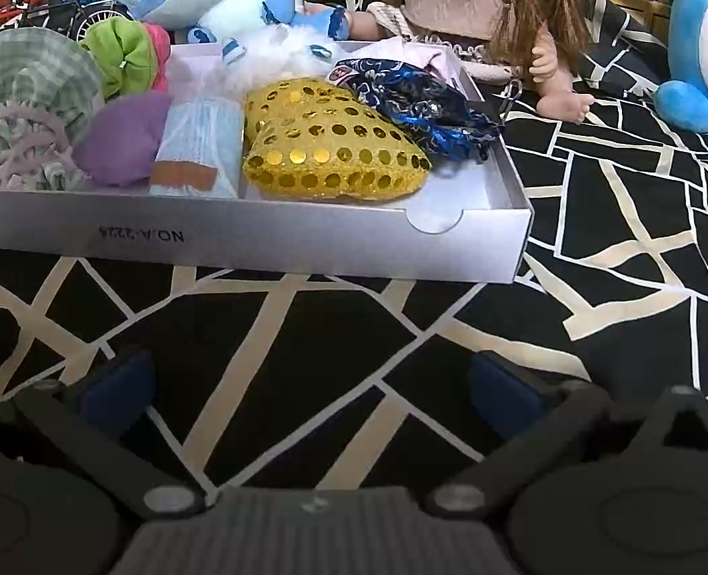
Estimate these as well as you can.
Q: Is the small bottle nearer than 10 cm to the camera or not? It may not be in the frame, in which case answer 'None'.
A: None
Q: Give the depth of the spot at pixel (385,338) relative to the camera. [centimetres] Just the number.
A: 16.8
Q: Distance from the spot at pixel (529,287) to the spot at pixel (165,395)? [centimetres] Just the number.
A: 13.8
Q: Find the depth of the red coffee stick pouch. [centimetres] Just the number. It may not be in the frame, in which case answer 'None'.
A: None
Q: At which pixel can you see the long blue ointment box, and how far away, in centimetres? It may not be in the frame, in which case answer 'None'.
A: None
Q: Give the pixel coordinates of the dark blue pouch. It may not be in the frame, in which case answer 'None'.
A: (423,105)
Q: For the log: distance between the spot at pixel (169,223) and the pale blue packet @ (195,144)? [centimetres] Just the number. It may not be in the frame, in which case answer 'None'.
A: 5.1
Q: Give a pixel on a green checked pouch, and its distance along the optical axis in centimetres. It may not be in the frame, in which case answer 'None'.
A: (22,92), 17.2 cm
